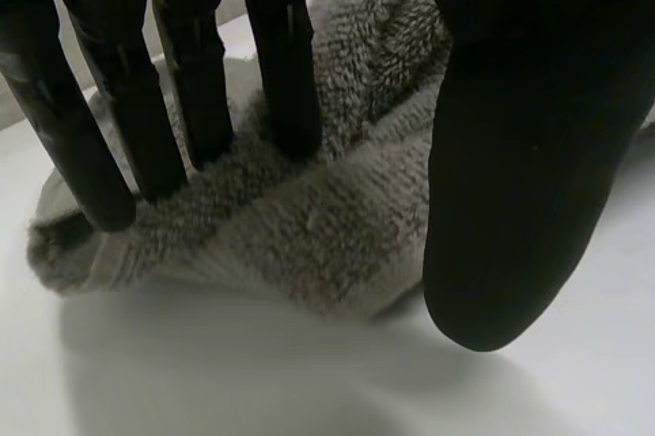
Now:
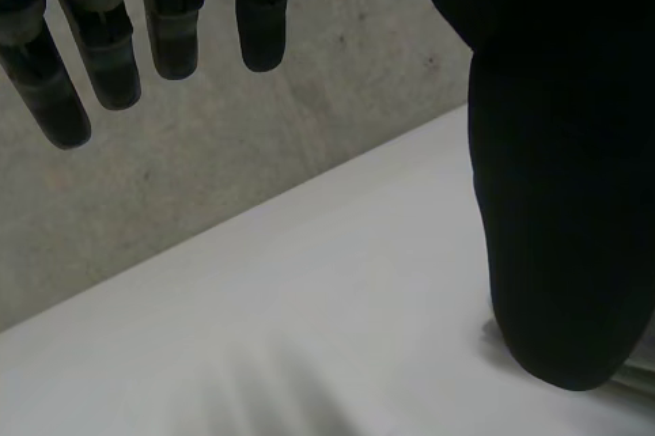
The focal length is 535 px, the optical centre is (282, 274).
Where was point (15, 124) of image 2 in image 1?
out of view
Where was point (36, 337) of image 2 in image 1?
out of view
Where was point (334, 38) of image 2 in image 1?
out of view
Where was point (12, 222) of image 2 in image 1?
out of view
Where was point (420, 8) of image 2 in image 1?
out of view
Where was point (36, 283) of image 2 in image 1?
out of view
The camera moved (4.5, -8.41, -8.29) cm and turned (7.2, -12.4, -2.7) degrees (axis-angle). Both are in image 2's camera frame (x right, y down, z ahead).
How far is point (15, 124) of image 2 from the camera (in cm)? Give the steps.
Match in image 1: out of view, so can't triangulate
Depth by eye ≈ 63.4 cm
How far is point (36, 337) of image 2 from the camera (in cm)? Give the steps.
Match in image 1: out of view, so can't triangulate
Depth by eye ≈ 63.1 cm
